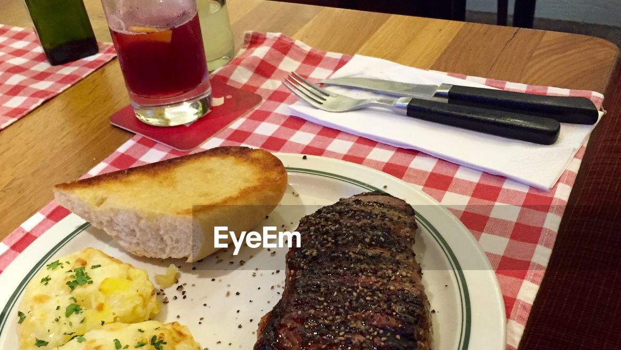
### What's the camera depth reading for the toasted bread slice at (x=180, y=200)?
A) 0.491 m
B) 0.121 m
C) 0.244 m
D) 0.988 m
A

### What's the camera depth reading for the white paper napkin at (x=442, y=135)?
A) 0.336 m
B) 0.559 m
B

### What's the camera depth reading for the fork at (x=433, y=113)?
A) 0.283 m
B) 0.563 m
B

